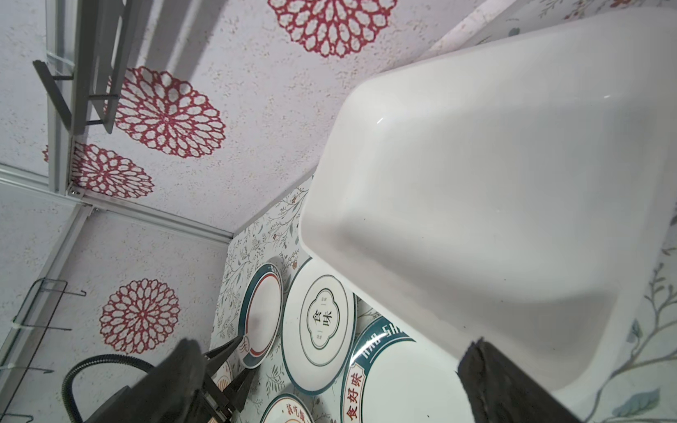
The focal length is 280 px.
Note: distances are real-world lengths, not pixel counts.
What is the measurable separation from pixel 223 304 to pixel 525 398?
799mm

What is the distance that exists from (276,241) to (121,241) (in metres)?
0.461

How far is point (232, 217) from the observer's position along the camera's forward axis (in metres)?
0.840

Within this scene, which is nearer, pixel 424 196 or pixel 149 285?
pixel 424 196

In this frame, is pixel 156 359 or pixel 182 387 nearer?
pixel 182 387

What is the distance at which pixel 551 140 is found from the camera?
0.249 metres

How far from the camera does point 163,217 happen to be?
81.4 cm

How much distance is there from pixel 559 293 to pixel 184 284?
875 mm

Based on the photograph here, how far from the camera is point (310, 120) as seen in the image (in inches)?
20.88

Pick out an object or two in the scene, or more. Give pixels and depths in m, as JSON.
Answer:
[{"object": "teal-rimmed plate", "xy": [264, 309], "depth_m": 0.568}]

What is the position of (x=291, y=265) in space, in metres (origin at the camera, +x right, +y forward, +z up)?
(-0.092, 0.546, -0.097)

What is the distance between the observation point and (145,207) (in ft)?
2.571

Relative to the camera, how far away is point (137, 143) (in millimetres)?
576

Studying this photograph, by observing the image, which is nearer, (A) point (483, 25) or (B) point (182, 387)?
(B) point (182, 387)

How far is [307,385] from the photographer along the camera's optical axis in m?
0.391

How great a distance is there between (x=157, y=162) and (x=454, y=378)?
685mm

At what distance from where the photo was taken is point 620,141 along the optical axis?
0.212 m

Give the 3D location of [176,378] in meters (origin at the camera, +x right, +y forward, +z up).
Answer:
(-0.048, 0.083, -0.046)
